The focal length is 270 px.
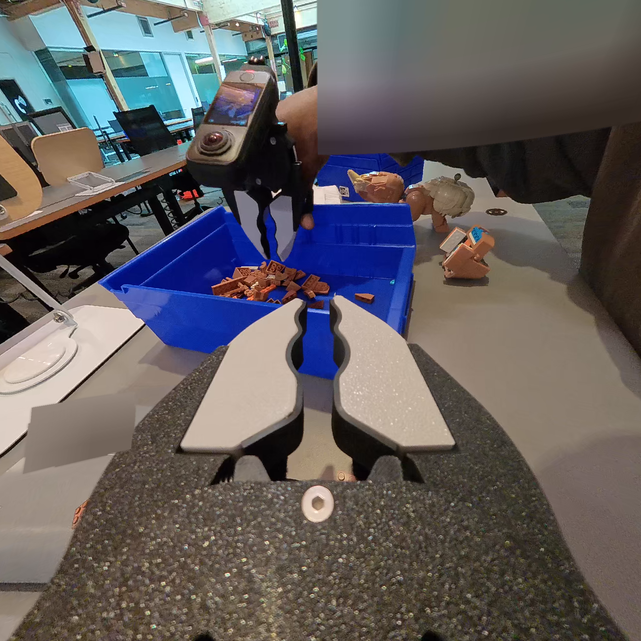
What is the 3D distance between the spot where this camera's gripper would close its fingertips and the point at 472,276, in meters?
0.289

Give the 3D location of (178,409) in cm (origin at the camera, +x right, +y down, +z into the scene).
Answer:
(-3.8, 2.4, 7.2)

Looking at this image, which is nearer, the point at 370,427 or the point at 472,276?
the point at 370,427

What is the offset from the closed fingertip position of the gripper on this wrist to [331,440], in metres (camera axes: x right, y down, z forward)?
(0.010, 0.110, 0.080)

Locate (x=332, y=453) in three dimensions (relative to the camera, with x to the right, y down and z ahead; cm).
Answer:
(0.9, 10.7, 21.8)

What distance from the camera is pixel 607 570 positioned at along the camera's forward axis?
0.495 ft

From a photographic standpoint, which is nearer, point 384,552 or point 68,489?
point 384,552

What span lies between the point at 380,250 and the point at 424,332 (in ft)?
0.419

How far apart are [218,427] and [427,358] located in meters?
0.066

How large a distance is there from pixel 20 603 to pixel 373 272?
0.416 meters

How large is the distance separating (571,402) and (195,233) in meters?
0.450

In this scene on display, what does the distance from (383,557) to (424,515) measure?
1.0 centimetres

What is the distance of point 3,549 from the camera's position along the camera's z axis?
0.529ft

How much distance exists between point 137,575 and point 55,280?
314.1cm

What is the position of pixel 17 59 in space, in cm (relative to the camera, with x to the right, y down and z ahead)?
(-561.3, -483.4, 498.3)

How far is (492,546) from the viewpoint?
0.044 m

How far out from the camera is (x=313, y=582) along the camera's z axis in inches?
1.61

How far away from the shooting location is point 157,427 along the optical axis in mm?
68

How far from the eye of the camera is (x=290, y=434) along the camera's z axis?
0.235ft

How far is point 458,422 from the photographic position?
6.8 centimetres

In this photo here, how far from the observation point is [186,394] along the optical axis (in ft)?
0.252

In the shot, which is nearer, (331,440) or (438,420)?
(438,420)

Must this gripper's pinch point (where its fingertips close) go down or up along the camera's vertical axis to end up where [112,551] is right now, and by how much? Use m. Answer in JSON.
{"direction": "down", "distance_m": 0.050}

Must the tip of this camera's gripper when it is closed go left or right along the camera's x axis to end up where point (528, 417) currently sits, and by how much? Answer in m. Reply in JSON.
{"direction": "right", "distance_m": 0.170}

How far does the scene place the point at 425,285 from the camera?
366 millimetres

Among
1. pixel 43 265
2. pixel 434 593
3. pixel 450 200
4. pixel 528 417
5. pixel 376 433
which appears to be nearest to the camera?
pixel 434 593

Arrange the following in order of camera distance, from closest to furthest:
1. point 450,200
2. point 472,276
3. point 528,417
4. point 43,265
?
point 528,417 < point 472,276 < point 450,200 < point 43,265
